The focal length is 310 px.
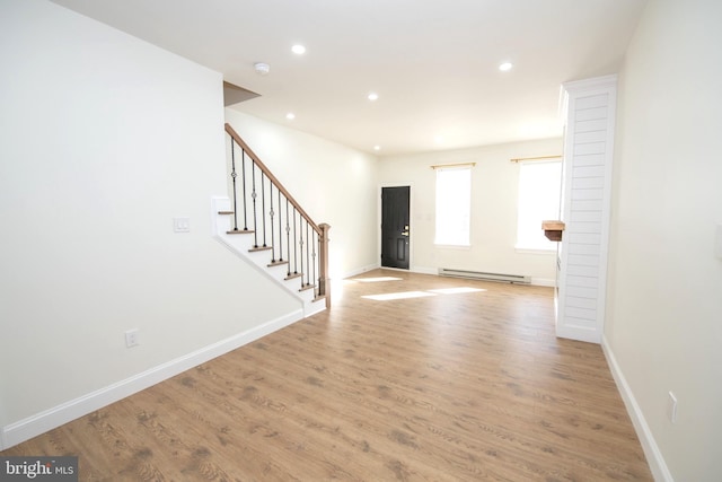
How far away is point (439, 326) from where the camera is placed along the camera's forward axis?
381cm

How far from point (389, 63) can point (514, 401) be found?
297 cm

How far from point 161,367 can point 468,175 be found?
6.09 meters

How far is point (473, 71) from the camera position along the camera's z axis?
298 centimetres

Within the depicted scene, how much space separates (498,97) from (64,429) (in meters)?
4.86

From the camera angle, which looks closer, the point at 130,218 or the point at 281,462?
the point at 281,462

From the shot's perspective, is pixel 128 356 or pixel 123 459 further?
pixel 128 356

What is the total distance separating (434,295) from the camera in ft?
17.3

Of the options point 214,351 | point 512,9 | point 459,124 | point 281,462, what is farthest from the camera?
point 459,124

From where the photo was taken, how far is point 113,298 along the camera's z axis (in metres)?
2.34

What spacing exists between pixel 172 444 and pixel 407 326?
259 centimetres

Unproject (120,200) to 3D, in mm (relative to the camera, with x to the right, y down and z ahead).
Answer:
(-1823, -307, 2355)

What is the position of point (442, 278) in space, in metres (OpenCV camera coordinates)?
(1.76, 0.80, 6.69)

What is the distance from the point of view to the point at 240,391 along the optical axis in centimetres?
245

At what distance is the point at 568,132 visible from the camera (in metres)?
3.33

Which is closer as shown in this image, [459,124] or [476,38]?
[476,38]

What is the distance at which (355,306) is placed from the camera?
4.65m

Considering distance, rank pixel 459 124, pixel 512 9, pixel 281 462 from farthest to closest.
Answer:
pixel 459 124 > pixel 512 9 > pixel 281 462

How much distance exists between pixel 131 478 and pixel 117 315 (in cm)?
118

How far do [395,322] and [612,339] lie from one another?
2171mm

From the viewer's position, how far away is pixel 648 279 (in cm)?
193

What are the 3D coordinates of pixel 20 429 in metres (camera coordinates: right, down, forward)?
(-2.09, 1.16, 1.92)

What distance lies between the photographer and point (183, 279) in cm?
278
